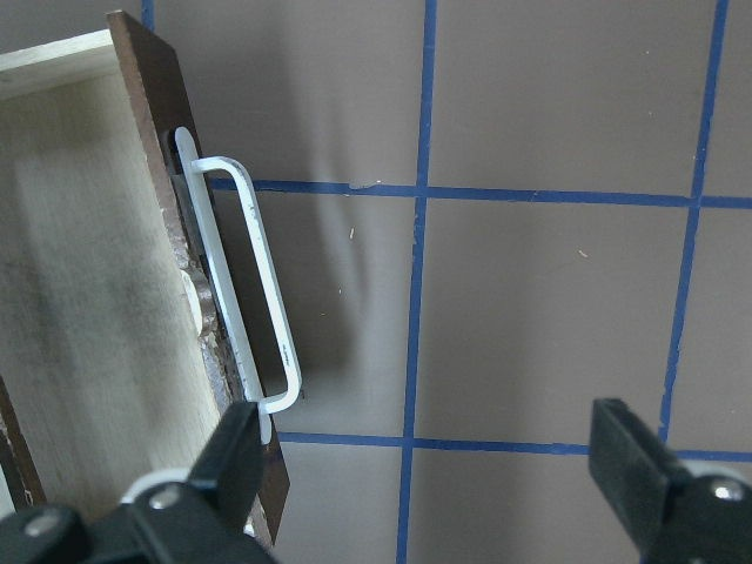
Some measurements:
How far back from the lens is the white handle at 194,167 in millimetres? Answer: 328
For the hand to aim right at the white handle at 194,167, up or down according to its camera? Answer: up
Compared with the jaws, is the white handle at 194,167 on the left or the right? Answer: left
